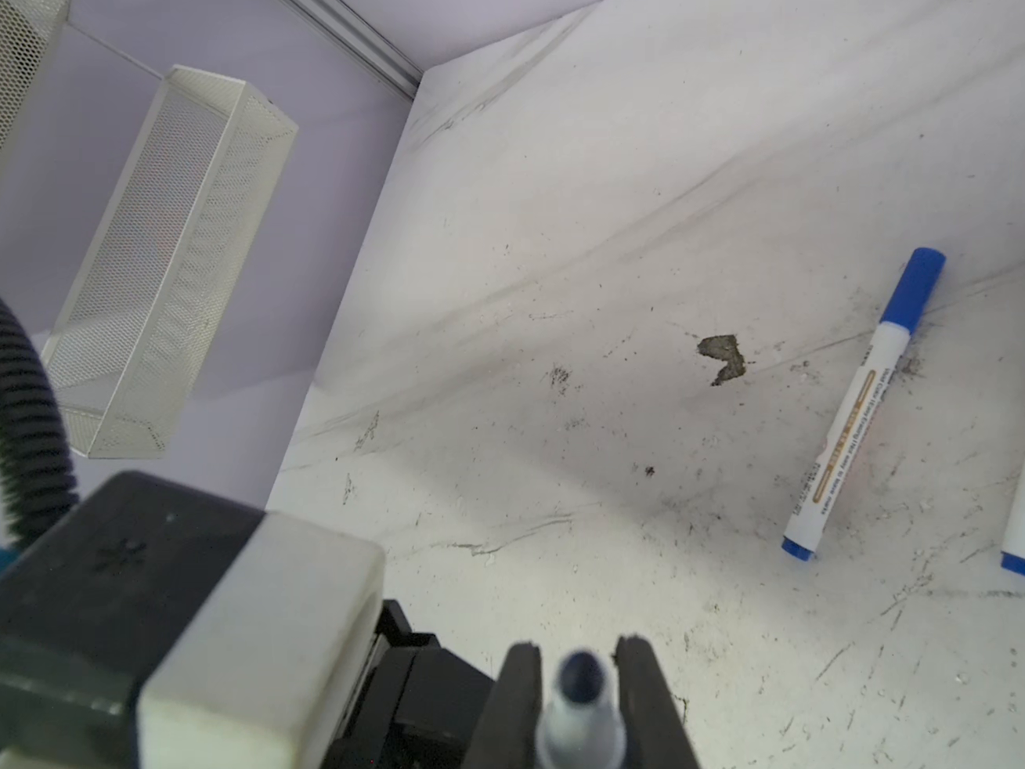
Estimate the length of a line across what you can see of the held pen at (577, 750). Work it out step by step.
Real size ≈ 1.2 cm
Edge pixels: (534, 750), (626, 750)
Apparent size = 626 - 534 = 92 px
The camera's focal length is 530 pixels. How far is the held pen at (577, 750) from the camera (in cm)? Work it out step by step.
Depth = focal length * real size / apparent size = 530 * 1.2 / 92 = 6.9 cm
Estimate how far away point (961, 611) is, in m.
0.197
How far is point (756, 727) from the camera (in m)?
0.232
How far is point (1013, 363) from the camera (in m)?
0.208
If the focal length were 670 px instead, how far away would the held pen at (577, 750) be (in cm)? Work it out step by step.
Depth = focal length * real size / apparent size = 670 * 1.2 / 92 = 8.7 cm
